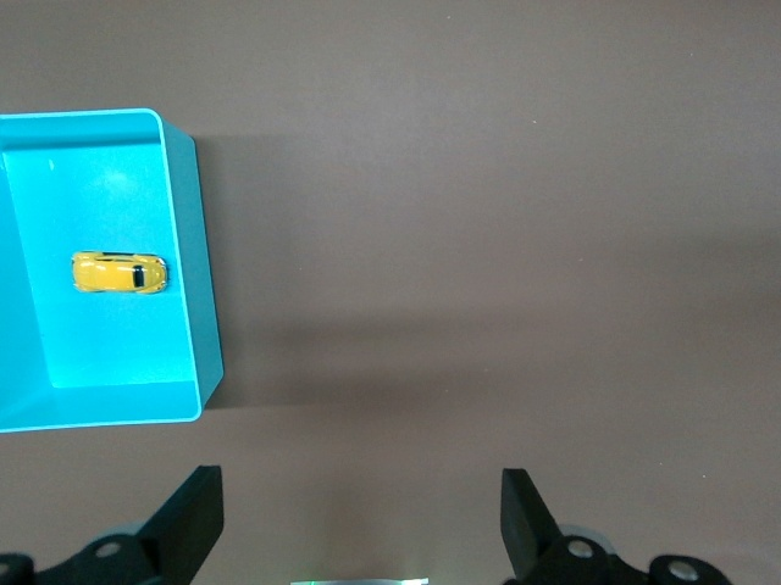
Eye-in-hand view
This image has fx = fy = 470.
For this image, determine the depth of the yellow car. In meters, please.
0.553

Not the length, the width: how wide is the yellow car? In meters, please.
0.045

How long is the yellow car, measured along its longest visible side? In meters, please.
0.108

